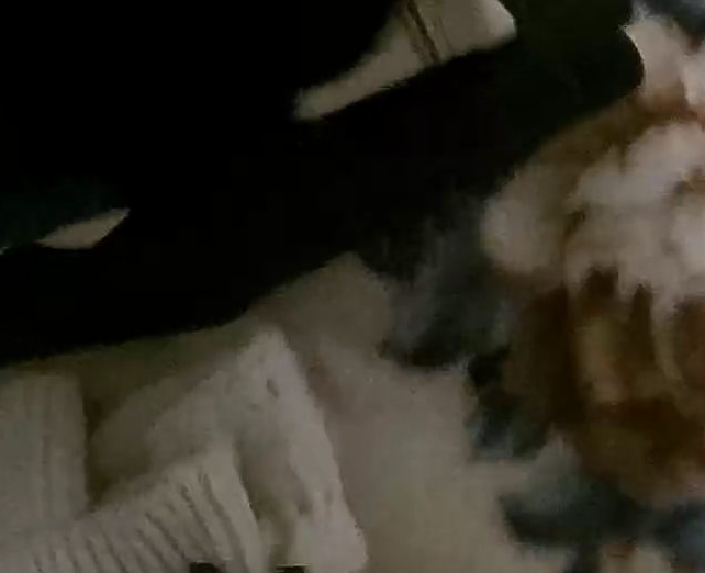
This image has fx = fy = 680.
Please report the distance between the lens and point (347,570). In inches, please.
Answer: 5.3 inches.
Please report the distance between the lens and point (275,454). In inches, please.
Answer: 5.6 inches.
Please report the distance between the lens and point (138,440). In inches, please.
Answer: 6.1 inches.
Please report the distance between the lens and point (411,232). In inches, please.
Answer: 5.9 inches.
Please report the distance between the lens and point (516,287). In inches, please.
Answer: 5.7 inches.
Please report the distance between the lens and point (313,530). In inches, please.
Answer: 5.4 inches.
